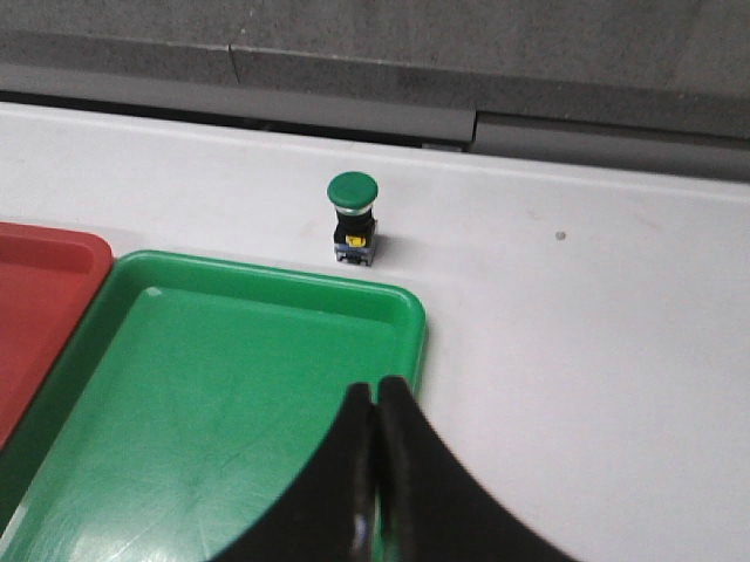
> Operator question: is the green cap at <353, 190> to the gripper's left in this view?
Yes.
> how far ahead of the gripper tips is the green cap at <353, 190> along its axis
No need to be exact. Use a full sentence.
The approach depth from the fingertips to the green cap at <353, 190> is about 0.32 m.
